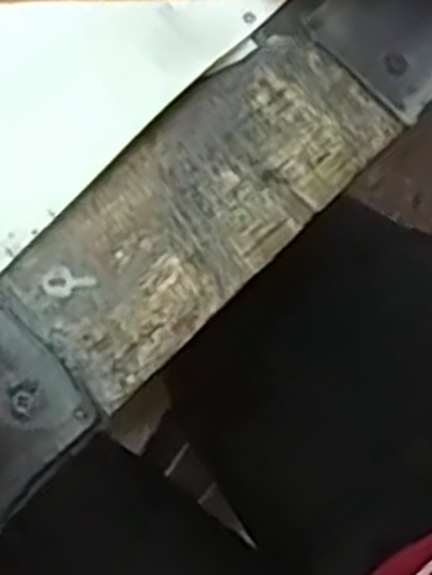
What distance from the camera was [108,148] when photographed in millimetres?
326

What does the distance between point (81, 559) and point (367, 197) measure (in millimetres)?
703

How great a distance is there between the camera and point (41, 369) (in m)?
0.31

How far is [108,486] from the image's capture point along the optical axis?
0.44 m

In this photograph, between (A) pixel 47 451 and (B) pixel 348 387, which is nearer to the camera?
(A) pixel 47 451

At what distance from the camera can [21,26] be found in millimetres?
328

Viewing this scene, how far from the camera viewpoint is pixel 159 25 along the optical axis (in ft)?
1.09

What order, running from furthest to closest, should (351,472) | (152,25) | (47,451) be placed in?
(351,472)
(152,25)
(47,451)

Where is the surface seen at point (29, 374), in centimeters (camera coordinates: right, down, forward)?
(-5.6, 2.6, 30.5)

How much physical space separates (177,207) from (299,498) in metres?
0.17

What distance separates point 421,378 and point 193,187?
0.619 ft

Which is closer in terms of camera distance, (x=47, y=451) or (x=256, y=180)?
(x=47, y=451)

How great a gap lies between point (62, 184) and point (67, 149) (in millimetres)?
12

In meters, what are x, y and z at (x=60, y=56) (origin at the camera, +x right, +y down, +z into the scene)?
(-0.052, -0.078, 0.327)

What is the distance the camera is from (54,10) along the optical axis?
0.33 m

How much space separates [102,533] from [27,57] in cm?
21.2

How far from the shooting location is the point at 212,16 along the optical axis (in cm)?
34.2

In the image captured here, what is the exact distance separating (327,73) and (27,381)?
147 mm

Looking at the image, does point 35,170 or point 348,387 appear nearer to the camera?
point 35,170

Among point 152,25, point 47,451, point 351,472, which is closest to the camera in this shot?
point 47,451

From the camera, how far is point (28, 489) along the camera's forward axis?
0.984 ft

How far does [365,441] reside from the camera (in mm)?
459

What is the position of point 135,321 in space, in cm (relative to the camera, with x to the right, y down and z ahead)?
(-2.6, 1.1, 32.4)
